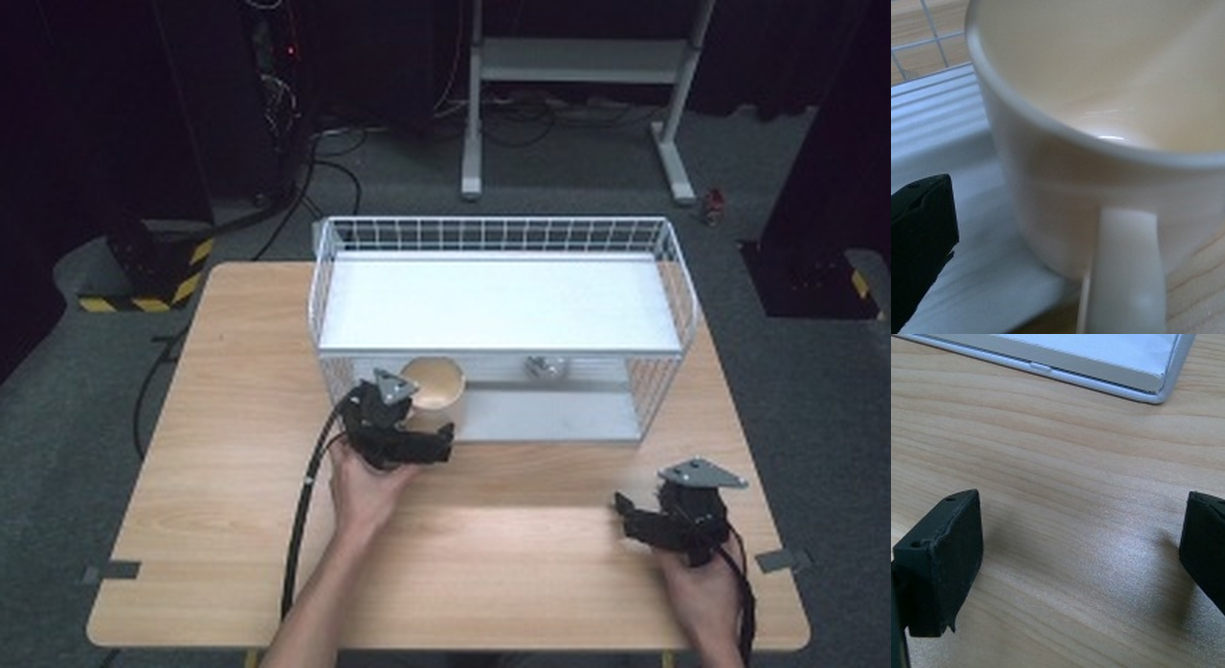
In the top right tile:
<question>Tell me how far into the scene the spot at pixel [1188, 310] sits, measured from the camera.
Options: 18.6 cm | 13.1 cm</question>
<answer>13.1 cm</answer>
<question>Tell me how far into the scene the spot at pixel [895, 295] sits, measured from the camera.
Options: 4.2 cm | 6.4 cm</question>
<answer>6.4 cm</answer>
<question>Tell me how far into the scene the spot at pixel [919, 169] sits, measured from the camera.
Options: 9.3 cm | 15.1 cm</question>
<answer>15.1 cm</answer>
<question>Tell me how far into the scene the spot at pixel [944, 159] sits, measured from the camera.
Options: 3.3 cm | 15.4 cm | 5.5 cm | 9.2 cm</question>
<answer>15.4 cm</answer>
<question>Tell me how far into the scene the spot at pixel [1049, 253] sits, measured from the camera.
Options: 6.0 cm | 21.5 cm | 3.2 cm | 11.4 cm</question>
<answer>11.4 cm</answer>
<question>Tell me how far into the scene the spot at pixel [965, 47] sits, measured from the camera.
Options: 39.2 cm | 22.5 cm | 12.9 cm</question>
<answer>22.5 cm</answer>
